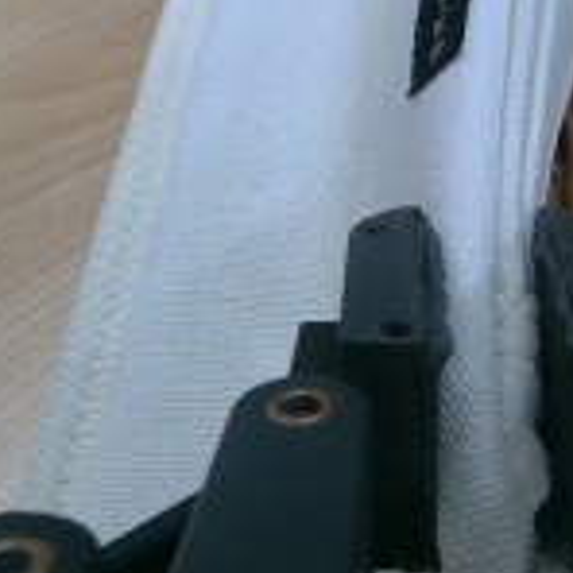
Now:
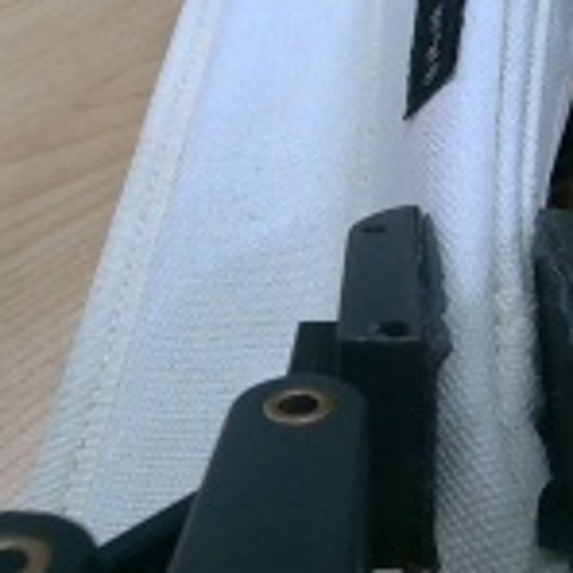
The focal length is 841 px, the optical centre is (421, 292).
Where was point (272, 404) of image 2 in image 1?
on the gripper
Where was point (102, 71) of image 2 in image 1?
[133, 8]
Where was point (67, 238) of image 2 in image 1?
[96, 177]
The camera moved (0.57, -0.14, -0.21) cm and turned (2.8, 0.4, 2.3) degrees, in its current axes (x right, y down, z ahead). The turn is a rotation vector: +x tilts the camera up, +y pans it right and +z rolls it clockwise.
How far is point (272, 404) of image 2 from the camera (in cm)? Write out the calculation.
Match in image 1: it moves with the camera, so can't triangulate
Depth ≈ 7.8 cm
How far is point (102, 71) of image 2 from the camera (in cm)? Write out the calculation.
Match in image 1: (133, 8)
Lens distortion: small
Corrected for the turn = (133, 8) rotated by (-2.8, -0.4, -2.3) degrees = (121, 64)
Shift in x = 121 − 102 = 19 px
Pixels from centre = 121 − 421 = -300 px
Depth = (focal length × move right − pixels from centre × move ahead) ÷ shift = (841 × 0.57 − (-300) × (-0.21)) ÷ 19 = (479.37 − 63) ÷ 19 = 416.37 ÷ 19 = 21.9 cm
